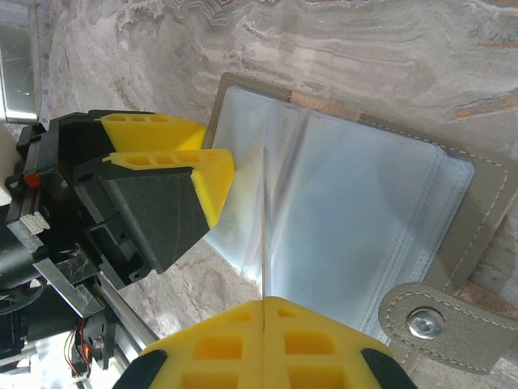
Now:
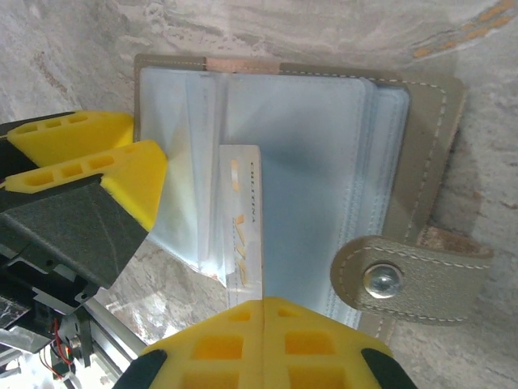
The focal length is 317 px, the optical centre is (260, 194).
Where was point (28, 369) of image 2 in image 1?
[39, 369]
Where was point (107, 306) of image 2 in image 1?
[137, 311]
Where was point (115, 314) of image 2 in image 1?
[144, 319]
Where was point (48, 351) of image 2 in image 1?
[71, 348]
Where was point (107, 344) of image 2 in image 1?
[128, 348]
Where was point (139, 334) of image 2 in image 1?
hidden
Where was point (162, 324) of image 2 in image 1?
hidden
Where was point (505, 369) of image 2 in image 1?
out of view
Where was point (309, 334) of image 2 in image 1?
on the gripper
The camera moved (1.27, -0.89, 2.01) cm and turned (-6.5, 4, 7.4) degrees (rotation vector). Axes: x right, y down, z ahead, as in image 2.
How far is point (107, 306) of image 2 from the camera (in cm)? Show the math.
In image 1: (137, 311)
Lens distortion: small
Corrected for the turn = (137, 311) rotated by (6.5, -4, -7.4) degrees = (130, 290)
Shift in x = 130 - 107 = 23 px
Pixels from centre = 130 - 260 = -130 px
Depth = (focal length * move right - pixels from centre * move ahead) / shift = (317 * 1.27 - (-130) * 2.01) / 23 = (402.59 - (-261.3)) / 23 = 663.89 / 23 = 28.9 cm
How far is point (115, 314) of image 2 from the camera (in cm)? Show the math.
In image 1: (144, 319)
Lens distortion: small
Corrected for the turn = (144, 319) rotated by (6.5, -4, -7.4) degrees = (138, 297)
Shift in x = 138 - 115 = 23 px
Pixels from centre = 138 - 260 = -122 px
Depth = (focal length * move right - pixels from centre * move ahead) / shift = (317 * 1.27 - (-122) * 2.01) / 23 = (402.59 - (-245.22)) / 23 = 647.81 / 23 = 28.2 cm
